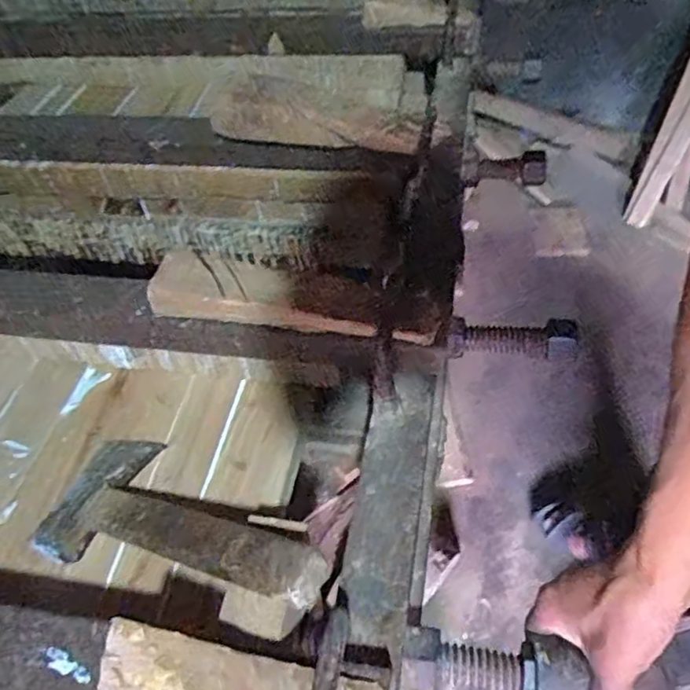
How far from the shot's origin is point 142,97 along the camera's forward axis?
1.069 m

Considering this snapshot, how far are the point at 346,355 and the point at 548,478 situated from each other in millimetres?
950

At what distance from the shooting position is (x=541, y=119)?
1.783 m

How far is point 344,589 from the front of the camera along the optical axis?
451mm

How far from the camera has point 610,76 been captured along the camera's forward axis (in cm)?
179.9

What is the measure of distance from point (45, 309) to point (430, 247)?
0.480m

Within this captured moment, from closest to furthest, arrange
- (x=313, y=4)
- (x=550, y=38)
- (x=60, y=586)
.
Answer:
(x=60, y=586) < (x=313, y=4) < (x=550, y=38)

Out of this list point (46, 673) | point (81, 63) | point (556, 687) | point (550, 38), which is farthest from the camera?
point (550, 38)

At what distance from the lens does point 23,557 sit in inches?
20.81

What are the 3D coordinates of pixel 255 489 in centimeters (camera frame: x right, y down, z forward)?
(-8.0, 13.0, 55.4)

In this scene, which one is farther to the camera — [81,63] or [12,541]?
[81,63]

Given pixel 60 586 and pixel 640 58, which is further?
pixel 640 58

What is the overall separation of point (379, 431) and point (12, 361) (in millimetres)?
415

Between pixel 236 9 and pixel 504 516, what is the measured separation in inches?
44.24

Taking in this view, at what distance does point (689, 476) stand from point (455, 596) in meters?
0.898

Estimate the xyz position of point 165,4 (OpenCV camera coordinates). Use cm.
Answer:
(-33.3, -63.1, 114.9)

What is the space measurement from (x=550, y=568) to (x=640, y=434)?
1.289 ft

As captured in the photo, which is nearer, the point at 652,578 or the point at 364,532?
the point at 652,578

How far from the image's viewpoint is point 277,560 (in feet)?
1.273

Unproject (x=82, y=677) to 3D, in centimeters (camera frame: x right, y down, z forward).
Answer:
(-16.1, 20.4, 38.1)

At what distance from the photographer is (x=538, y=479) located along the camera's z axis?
4.466 ft

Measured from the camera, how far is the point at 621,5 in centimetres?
168.9

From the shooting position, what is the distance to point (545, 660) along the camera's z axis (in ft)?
1.439
